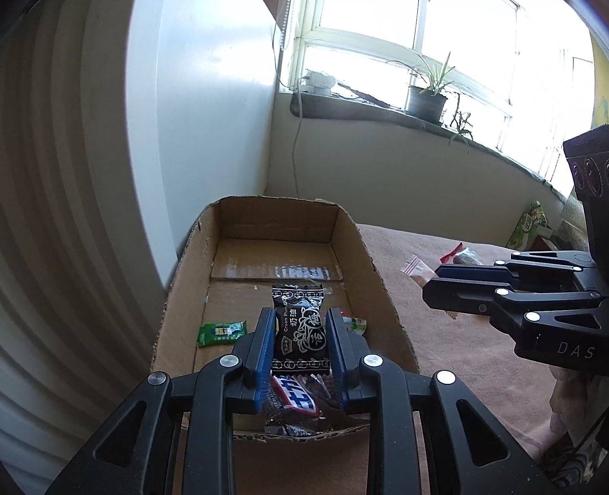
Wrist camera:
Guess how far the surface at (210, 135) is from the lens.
23.7 cm.

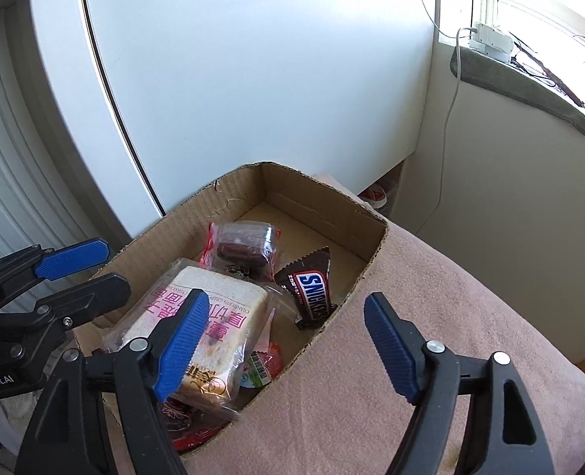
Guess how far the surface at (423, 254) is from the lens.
25.1 cm.

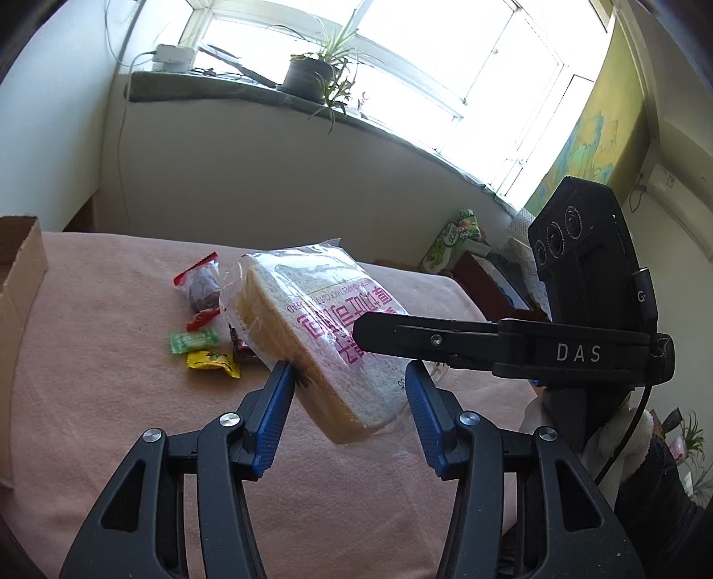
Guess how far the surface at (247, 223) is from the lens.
70.6 cm.

